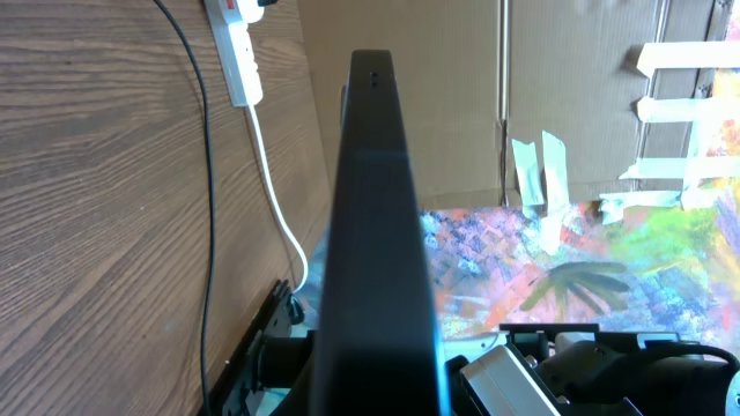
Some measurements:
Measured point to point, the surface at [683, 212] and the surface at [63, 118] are 1171 mm apart.
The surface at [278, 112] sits 673 mm from the camera.
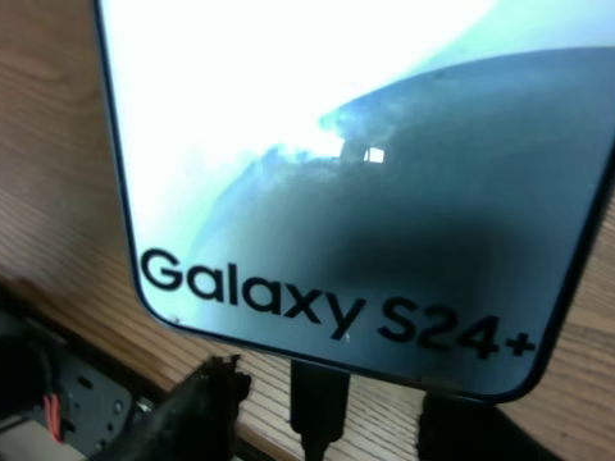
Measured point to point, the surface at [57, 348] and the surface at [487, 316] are 378 mm apart.
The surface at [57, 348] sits 349 mm from the camera.
